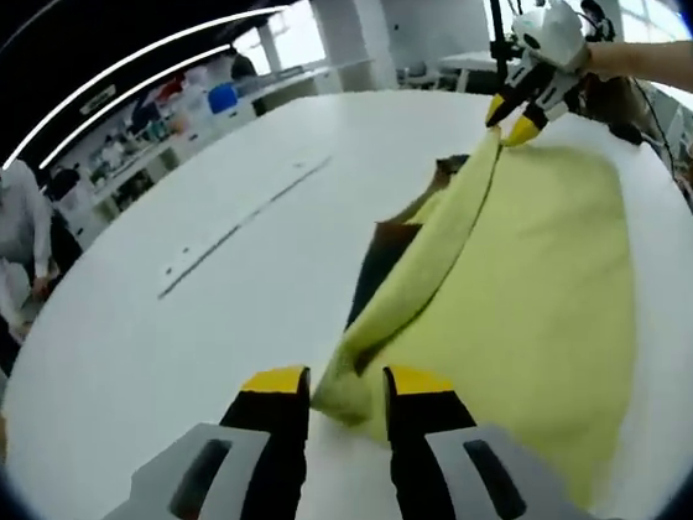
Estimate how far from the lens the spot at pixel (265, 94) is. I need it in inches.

roughly 81.3 in

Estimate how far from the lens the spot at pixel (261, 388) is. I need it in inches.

roughly 3.5 in

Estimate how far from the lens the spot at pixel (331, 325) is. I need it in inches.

roughly 6.6 in

